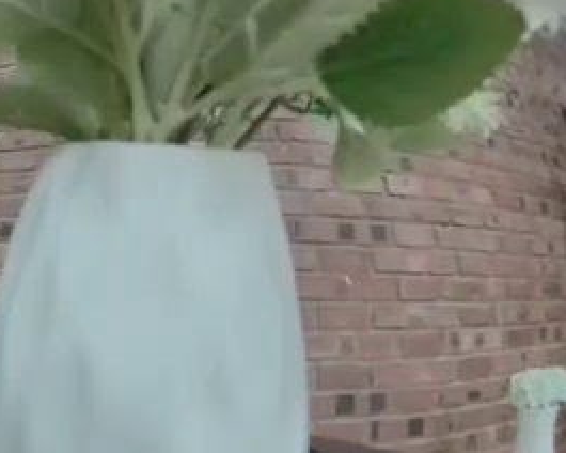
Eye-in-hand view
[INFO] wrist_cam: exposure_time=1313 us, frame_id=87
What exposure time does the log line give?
1313 us
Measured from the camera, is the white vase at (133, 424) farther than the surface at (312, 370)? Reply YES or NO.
NO
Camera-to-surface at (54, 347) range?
41 millimetres
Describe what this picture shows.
A white vase with green leaves coming out of the top stands in front of a reddish brick wall, with a pale object at the lower right.
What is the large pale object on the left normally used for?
Holding flowers or plants
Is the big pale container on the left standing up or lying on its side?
It is standing upright.
